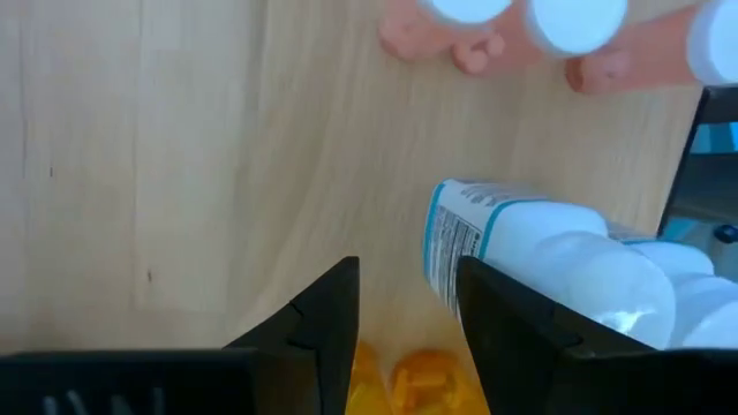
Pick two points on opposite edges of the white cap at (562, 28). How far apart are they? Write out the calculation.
True span ≈ 2.3 cm
Opposite edges: (527, 28), (618, 28)
Span in pixels = 618 - 527 = 91 px
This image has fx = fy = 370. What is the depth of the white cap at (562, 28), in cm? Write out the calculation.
Distance = focal length · true span / span in pixels = 370 · 2.3 / 91 = 9.4 cm
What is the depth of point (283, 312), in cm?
7.0
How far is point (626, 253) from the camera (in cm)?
8.4
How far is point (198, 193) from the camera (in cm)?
18.9
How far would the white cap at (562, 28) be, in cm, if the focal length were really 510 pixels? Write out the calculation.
Distance = focal length · true span / span in pixels = 510 · 2.3 / 91 = 12.9 cm
